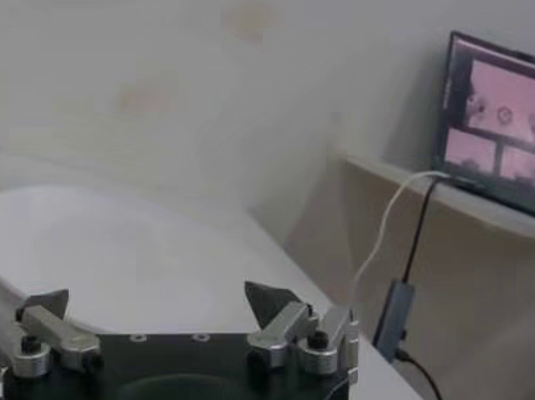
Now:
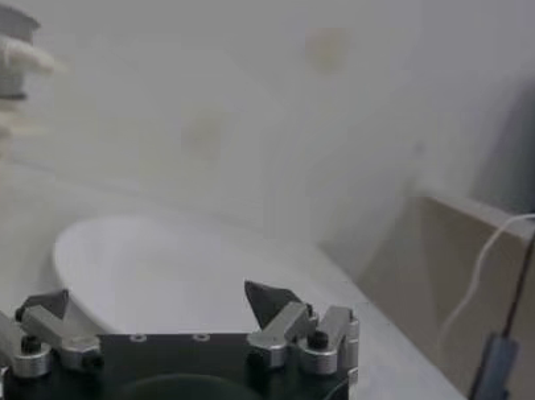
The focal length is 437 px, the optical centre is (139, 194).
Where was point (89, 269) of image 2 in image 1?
[11, 239]
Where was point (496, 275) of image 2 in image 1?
[401, 229]
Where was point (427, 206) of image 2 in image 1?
[345, 169]
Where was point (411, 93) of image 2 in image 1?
[329, 60]
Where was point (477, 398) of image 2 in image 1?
[380, 338]
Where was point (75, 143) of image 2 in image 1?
[2, 113]
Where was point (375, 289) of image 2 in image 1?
[299, 248]
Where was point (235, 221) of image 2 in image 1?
[167, 188]
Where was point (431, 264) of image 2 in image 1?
[347, 222]
